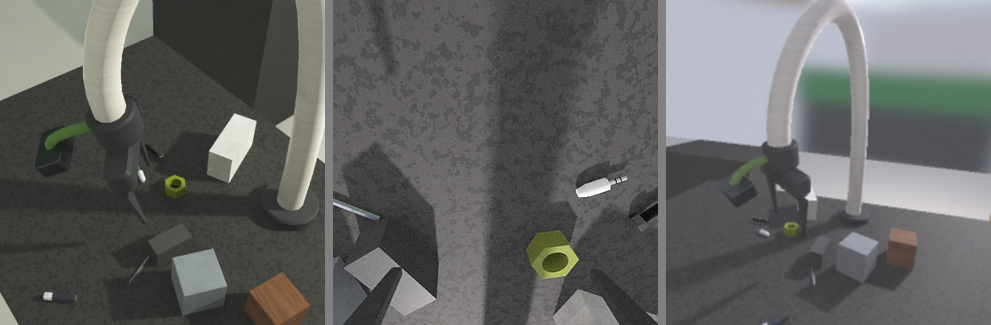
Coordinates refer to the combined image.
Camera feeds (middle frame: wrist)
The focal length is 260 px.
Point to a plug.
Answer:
[598,186]

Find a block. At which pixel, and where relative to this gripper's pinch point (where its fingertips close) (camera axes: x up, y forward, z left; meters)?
(389, 252), offset (0.001, 0.021, 0.066)

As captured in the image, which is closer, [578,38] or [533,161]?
[578,38]

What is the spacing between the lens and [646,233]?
0.735ft

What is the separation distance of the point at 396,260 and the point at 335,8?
14.5cm

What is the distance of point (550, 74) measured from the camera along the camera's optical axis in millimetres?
155

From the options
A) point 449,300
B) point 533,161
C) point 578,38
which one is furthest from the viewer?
point 449,300

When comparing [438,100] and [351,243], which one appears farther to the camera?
[351,243]

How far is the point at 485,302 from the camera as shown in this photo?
0.23 metres

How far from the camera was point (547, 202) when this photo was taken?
195 millimetres

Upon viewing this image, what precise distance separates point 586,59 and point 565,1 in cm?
3.4

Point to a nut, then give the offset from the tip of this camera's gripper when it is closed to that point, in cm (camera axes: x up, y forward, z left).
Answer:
(554, 261), offset (-2.3, 7.8, -4.7)

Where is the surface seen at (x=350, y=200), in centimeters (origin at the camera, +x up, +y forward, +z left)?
(-2.6, 17.0, 10.0)

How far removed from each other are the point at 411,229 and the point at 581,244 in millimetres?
139

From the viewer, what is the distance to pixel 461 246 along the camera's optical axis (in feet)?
0.66

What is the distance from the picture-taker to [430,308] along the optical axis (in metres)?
0.23

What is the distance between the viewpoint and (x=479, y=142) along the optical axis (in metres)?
0.17

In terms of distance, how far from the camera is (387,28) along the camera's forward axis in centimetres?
13.1

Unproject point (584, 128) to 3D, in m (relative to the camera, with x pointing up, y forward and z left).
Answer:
(0.022, 0.174, -0.058)
